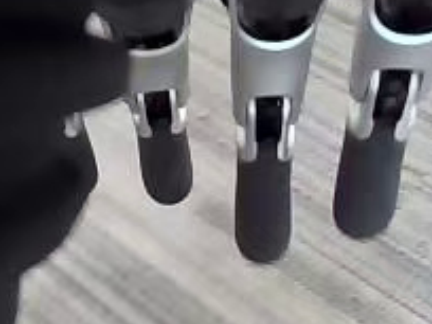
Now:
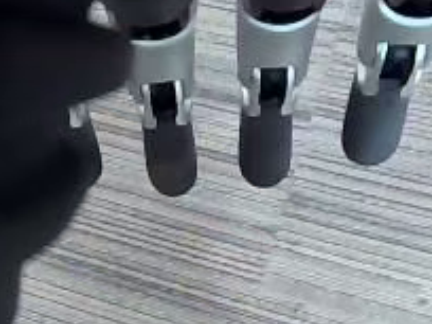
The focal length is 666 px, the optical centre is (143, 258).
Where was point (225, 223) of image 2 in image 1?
hidden
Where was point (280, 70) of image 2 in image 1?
on the gripper
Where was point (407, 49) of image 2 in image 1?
on the gripper
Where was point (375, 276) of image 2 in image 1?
out of view
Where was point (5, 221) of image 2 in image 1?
on the gripper
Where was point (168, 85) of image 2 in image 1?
on the gripper
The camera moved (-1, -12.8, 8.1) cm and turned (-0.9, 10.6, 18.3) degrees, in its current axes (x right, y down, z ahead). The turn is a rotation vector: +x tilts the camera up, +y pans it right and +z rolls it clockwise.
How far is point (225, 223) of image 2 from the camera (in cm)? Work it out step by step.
Same point in image 1: hidden, so can't triangulate
Depth ≈ 61.2 cm
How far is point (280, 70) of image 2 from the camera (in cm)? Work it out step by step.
Same point in image 1: it moves with the camera, so can't triangulate
Depth ≈ 15.9 cm
